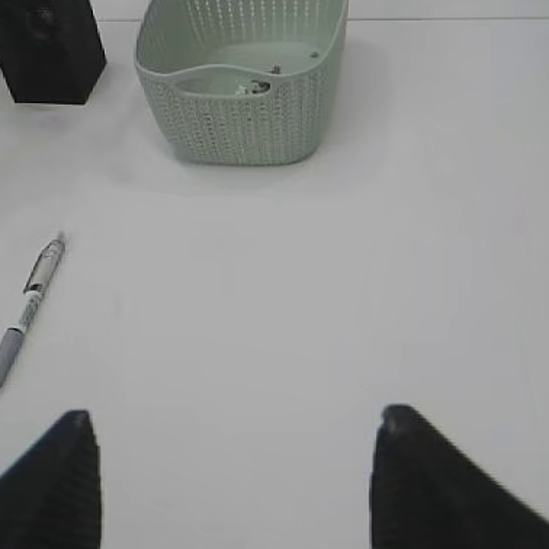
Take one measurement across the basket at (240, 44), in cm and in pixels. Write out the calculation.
Physical size: about 15.4 cm
Edge pixels: (137, 61), (340, 61)
Size in pixels = 340 - 137 = 203 px
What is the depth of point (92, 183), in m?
0.585
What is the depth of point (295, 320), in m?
0.468
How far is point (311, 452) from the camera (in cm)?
40.5
